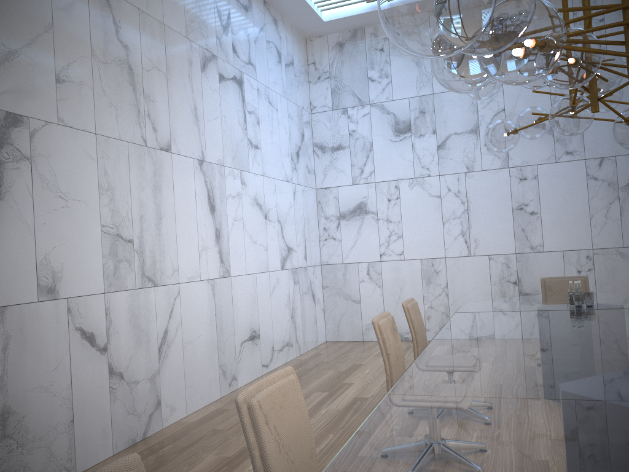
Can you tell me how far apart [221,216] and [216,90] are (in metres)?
1.41

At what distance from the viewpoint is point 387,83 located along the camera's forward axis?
28.1 ft

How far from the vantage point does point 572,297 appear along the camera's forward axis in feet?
16.0

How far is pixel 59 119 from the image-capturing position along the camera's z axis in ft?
12.9

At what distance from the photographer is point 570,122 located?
359cm

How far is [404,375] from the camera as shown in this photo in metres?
2.63

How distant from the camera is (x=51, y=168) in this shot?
12.6 ft

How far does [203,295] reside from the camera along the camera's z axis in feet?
18.2

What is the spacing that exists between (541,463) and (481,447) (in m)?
0.19

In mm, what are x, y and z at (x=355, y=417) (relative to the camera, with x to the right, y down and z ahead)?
(356, 1582, 4747)

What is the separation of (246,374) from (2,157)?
3692 mm

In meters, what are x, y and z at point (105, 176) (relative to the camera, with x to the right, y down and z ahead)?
(-1.66, -0.48, 4.35)

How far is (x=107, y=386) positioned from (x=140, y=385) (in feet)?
1.32

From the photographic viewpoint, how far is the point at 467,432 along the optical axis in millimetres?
1787

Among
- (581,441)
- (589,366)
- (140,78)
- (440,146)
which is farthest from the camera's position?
(440,146)

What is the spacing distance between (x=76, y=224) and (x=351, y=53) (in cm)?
601

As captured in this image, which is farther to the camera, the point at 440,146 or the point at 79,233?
the point at 440,146

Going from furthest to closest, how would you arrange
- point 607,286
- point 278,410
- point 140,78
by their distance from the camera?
point 607,286
point 140,78
point 278,410

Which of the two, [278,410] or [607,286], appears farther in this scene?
[607,286]

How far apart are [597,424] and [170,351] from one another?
3.92 meters

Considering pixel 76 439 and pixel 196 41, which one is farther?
pixel 196 41

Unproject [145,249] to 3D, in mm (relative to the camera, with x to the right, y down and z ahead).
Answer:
(-1473, 115, 4740)

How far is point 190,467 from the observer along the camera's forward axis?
385 centimetres
